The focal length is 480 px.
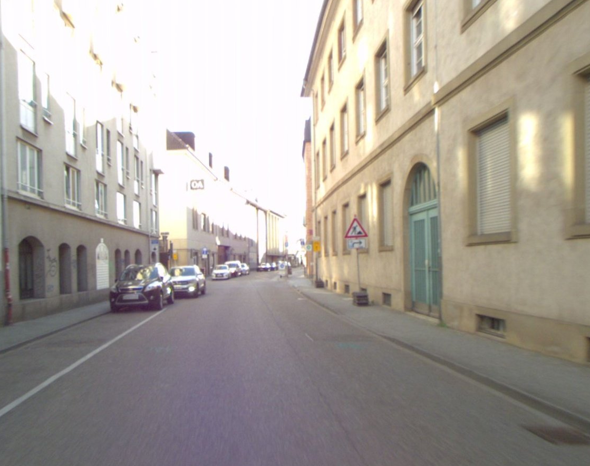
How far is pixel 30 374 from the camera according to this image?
717 centimetres

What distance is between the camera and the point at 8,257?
11.7 m

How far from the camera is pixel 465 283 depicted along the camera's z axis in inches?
397

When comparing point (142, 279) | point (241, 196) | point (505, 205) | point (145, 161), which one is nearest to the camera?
point (505, 205)

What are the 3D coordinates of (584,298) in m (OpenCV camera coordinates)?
(3.76, 0.90, 6.94)

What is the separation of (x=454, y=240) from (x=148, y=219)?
73.3 ft

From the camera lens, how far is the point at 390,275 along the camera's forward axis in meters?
15.2

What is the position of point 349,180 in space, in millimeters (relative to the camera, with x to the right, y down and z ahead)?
(2071, -2093, 20555)

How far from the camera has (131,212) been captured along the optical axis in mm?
24941

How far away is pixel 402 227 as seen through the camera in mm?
14050

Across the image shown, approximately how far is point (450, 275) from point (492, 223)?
1641mm

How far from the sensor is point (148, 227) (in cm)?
2904

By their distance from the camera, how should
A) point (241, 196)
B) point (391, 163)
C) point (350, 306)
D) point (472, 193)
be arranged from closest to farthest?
point (472, 193) < point (391, 163) < point (350, 306) < point (241, 196)

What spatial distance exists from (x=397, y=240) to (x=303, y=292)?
10.8 m

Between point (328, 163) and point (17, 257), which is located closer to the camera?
point (17, 257)

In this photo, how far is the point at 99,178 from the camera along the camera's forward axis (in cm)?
1973

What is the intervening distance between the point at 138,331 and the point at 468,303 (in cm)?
780

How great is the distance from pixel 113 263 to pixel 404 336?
14982mm

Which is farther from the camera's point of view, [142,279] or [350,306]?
[142,279]

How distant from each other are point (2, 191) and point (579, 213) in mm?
12101

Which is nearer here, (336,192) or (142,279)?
(142,279)

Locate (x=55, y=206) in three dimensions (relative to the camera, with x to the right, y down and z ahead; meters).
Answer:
(-7.93, -0.87, 14.90)

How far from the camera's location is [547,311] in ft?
25.0
